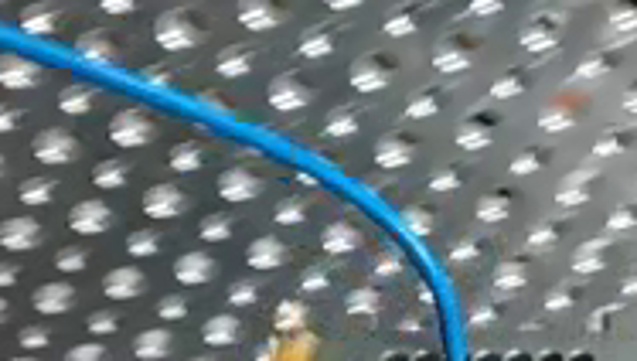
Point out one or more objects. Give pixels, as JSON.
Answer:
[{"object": "slack blue cable", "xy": [168, 103]}]

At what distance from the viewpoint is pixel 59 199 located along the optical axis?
270 mm

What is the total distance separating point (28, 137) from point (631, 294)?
15.4 cm

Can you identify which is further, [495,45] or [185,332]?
[185,332]

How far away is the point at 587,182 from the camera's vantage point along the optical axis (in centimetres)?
24.0

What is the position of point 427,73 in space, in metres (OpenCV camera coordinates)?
(0.025, -0.025, 0.236)

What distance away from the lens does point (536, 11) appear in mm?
224

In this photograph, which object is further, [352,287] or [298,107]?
[352,287]

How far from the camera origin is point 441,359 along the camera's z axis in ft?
0.39

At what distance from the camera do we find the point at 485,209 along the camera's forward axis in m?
0.25

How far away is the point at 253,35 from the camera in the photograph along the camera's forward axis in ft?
0.79

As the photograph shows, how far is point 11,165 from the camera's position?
267 mm

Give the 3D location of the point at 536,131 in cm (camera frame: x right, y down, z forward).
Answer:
(5.1, -1.2, 23.7)

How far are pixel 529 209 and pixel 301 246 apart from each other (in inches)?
2.32

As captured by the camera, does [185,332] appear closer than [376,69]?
No

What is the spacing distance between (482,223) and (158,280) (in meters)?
0.09

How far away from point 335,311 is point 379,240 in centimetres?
2.6

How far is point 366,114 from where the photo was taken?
243mm
